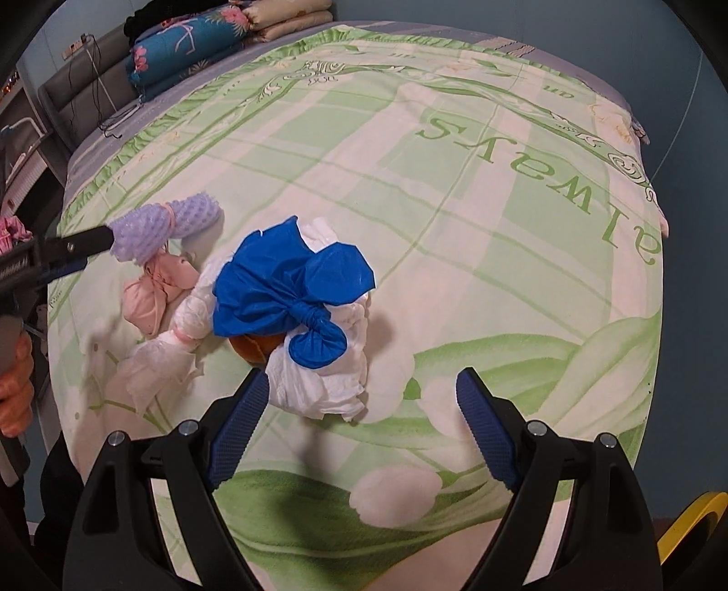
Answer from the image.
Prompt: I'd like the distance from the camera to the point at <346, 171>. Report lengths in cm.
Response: approximately 26.7 cm

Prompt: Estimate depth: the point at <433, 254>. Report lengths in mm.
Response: approximately 208 mm

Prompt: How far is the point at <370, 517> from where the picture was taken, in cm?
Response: approximately 12.4 cm

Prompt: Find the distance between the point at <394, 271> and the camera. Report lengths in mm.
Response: approximately 204 mm

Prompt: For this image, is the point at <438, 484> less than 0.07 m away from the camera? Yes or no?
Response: no

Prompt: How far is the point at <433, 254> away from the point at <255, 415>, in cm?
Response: approximately 16.6 cm

